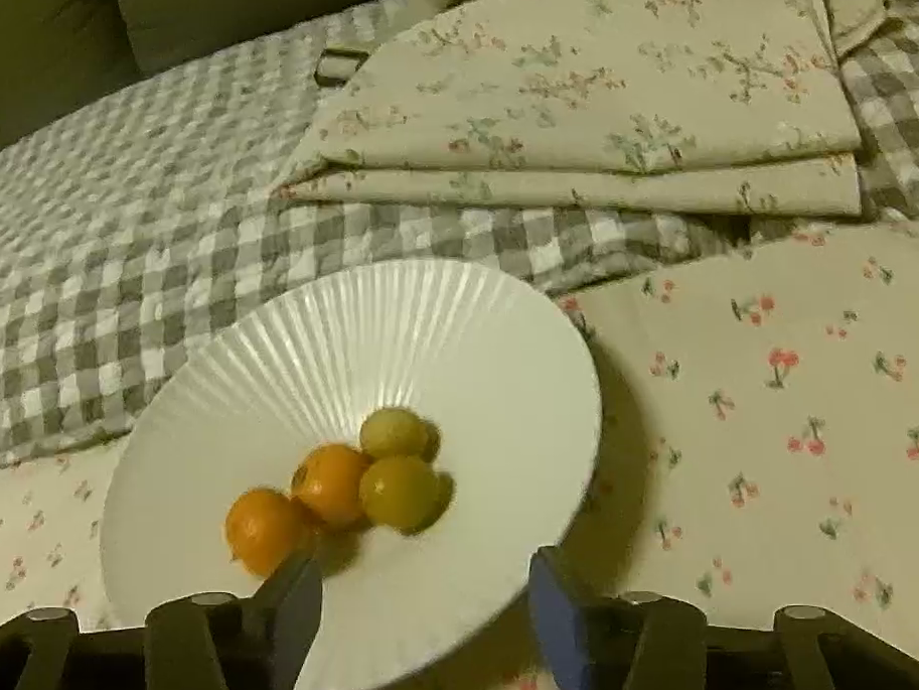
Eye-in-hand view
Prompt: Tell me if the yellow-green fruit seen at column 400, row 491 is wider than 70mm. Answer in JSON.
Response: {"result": false}

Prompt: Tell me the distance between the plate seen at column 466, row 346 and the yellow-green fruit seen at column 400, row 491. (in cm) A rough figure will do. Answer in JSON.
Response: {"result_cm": 7}

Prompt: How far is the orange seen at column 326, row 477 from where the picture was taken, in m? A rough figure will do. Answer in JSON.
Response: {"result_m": 0.29}

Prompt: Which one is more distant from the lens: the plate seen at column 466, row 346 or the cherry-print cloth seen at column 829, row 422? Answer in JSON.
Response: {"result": "plate"}

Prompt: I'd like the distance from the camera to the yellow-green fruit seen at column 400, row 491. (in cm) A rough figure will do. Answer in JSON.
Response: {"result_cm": 28}

